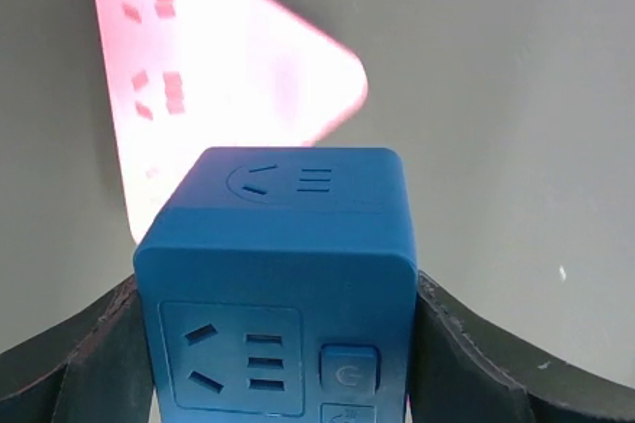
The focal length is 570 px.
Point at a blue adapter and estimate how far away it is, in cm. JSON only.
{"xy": [276, 264], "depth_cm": 11.2}
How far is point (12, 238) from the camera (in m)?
0.284
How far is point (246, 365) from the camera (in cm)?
12.3
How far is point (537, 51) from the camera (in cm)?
33.4
